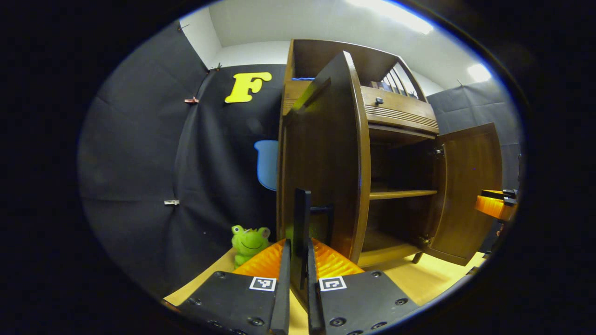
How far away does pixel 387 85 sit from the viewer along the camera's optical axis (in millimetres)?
639

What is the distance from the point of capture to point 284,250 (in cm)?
10.7

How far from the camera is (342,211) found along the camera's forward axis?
0.133m

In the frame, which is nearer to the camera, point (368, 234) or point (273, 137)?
point (368, 234)

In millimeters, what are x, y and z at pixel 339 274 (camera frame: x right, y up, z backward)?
(27, -74, -68)

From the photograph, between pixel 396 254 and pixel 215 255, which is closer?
pixel 396 254

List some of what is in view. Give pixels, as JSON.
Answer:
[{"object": "yellow desk", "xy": [419, 279]}]

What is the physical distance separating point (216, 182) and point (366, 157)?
826 millimetres

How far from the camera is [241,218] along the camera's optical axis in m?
0.782

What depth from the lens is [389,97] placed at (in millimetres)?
378

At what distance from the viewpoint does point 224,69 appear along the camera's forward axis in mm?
826

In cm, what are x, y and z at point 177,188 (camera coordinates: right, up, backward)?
(-67.5, -11.9, -64.7)

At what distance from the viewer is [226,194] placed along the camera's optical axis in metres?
0.769

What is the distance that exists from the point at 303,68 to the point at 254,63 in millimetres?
490

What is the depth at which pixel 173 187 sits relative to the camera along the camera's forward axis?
0.617m

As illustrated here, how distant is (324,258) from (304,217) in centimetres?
4.2

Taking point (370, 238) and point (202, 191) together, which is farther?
point (202, 191)

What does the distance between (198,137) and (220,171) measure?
0.939ft
